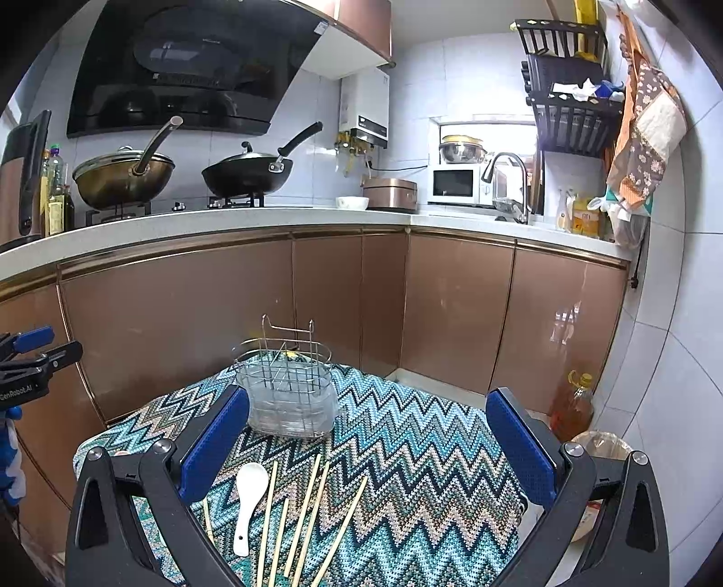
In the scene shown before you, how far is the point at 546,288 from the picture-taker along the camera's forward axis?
84.9 centimetres

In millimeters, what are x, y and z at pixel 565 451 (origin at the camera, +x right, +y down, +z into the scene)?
(62, 45, 62)

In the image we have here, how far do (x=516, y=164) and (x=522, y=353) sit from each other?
100.2 cm

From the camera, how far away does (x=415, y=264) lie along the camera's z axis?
3.827ft

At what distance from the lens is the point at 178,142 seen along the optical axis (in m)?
0.76

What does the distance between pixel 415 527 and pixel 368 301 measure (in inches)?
32.68

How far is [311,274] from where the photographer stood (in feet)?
2.50

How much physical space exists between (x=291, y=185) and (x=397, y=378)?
1.11 metres

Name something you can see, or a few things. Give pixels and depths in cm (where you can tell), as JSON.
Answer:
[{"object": "wire utensil holder", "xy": [287, 393]}, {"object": "zigzag cloth", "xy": [407, 452], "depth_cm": 36.6}, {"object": "oil bottle", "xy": [572, 407], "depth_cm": 74.7}, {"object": "white spoon", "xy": [247, 501], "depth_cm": 25.2}]

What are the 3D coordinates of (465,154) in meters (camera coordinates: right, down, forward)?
(0.566, -0.889, 1.373)

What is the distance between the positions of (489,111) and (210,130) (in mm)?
1498

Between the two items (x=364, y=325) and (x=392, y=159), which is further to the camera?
(x=392, y=159)

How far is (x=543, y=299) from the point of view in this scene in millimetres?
865

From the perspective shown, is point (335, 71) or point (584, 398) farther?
point (335, 71)

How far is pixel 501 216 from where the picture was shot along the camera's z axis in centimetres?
134.6

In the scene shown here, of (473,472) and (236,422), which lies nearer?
(236,422)

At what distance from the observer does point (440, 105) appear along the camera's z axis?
4.566 feet

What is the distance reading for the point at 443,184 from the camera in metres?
1.51
